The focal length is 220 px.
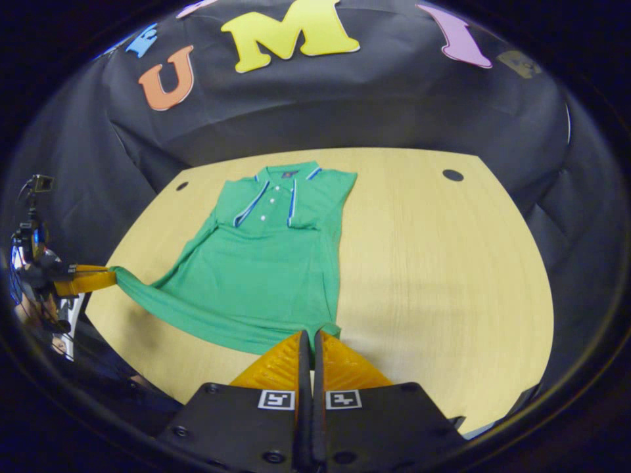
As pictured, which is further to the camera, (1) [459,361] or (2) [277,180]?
(2) [277,180]

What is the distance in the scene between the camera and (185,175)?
28.34 inches

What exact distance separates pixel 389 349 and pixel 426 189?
1.196 feet

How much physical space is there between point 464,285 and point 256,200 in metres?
0.457

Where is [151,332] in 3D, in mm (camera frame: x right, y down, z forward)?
(-322, 211, 269)

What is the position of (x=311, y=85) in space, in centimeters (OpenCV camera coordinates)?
(-0.7, -45.8, 41.6)

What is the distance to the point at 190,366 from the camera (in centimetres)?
22.1

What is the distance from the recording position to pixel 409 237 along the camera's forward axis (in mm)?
324

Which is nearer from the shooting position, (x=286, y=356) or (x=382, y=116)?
(x=286, y=356)

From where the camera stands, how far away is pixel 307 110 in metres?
0.490

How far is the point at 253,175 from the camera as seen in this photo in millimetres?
563

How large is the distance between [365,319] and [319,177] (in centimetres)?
37.9

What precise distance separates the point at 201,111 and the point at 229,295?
0.668 metres

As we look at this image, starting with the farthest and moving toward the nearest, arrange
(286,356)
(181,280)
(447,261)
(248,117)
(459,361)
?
1. (248,117)
2. (181,280)
3. (447,261)
4. (459,361)
5. (286,356)

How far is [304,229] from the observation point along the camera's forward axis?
1.242 ft

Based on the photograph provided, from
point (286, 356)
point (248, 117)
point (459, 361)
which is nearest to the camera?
point (286, 356)

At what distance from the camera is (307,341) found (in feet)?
0.397

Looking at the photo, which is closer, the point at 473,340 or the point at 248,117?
the point at 473,340

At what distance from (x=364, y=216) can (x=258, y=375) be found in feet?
1.121

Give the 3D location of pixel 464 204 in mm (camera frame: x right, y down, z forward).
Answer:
(309, -78, 348)

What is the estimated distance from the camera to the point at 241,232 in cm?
39.6

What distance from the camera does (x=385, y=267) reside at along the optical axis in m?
0.297

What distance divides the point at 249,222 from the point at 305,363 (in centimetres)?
37.1
